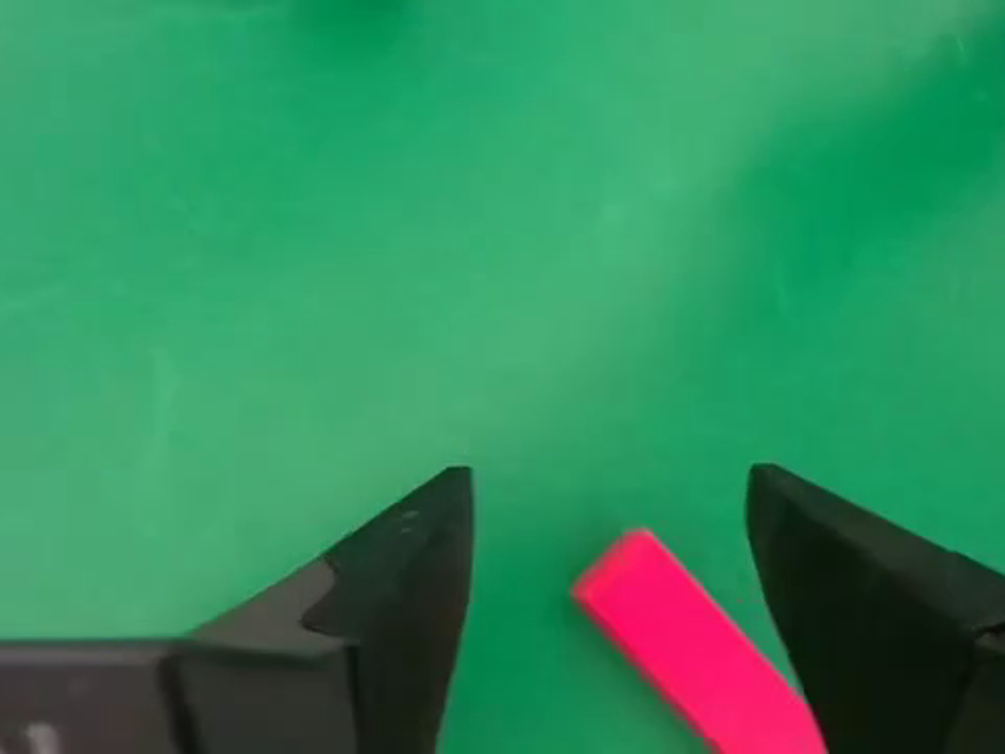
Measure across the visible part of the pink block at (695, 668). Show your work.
Actual size ≈ 2.5 cm
Edges: (667, 696), (737, 630)
Size in pixels = √((737 − 667)² + (696 − 630)²) = 96 px
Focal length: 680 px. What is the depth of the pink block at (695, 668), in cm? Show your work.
Distance from the camera = focal length × actual size ÷ size in pixels = 680 × 2.5 ÷ 96 = 17.7 cm
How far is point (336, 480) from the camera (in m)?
0.176
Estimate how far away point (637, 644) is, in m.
0.173
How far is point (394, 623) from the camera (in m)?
0.068
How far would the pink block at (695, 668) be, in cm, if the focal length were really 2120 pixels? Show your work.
Distance from the camera = focal length × actual size ÷ size in pixels = 2120 × 2.5 ÷ 96 = 55.2 cm
